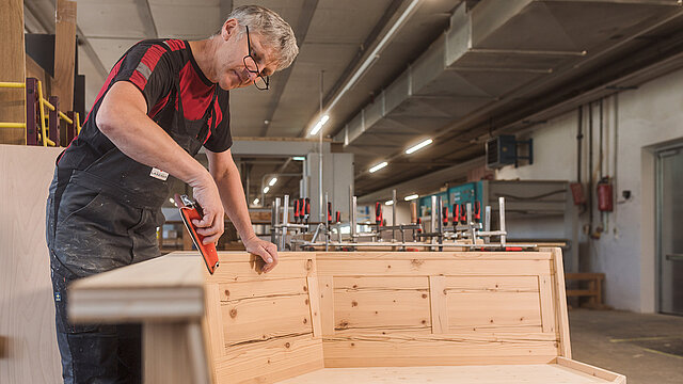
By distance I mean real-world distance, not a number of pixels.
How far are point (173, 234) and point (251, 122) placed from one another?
2722 millimetres

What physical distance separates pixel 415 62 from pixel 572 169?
143 inches

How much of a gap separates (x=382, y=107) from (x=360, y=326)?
22.1ft

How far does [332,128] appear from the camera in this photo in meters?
12.2

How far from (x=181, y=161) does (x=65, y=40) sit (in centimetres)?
330

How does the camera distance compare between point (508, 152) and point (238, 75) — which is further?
point (508, 152)

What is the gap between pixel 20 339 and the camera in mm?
1997

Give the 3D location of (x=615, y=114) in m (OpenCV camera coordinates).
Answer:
(4.06, -1.15, 8.34)

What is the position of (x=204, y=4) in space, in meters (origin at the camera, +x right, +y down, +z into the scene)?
(-1.44, -1.97, 5.91)

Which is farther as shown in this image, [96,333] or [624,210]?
[624,210]

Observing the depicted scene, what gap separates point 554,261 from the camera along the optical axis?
246cm

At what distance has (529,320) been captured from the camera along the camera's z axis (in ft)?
7.89

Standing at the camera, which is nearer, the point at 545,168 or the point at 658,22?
the point at 658,22

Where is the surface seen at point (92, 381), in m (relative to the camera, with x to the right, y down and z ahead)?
(-0.55, 0.42, 1.24)

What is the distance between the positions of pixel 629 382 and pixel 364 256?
2848mm

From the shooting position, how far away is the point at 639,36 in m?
6.82

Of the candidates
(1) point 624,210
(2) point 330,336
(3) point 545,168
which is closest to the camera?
(2) point 330,336

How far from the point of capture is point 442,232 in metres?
5.08

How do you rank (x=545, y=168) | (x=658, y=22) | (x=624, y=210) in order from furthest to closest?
(x=545, y=168)
(x=624, y=210)
(x=658, y=22)

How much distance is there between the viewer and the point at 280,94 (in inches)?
363

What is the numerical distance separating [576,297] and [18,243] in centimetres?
869

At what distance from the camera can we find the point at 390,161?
46.3ft

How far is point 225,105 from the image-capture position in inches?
68.7
